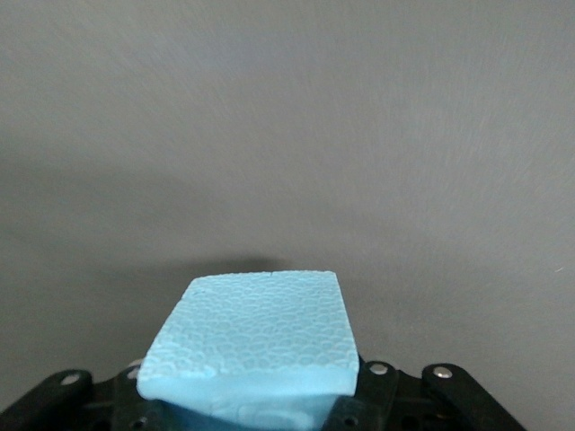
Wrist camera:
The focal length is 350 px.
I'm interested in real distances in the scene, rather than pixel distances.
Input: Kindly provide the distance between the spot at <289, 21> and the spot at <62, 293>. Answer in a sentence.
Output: As the crow flies, the spot at <289, 21> to the spot at <62, 293> is 17.5 centimetres.
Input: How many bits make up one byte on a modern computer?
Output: Eight bits
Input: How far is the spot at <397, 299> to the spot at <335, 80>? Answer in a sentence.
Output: A straight line from the spot at <397, 299> to the spot at <335, 80> would be 11.8 centimetres long.
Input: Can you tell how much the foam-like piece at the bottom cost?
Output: No, the photo can't show that
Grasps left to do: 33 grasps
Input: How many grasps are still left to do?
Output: There are 33 grasps left to do.
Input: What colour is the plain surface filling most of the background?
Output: Grey
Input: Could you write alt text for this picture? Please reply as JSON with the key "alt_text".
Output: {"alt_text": "A light blue block with a pebbly texture in front of black gripper parts, against a plain grey surface."}
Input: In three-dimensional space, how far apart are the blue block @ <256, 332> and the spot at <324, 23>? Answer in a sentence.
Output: In the real scene, the blue block @ <256, 332> and the spot at <324, 23> are separated by 13.9 centimetres, point to point.
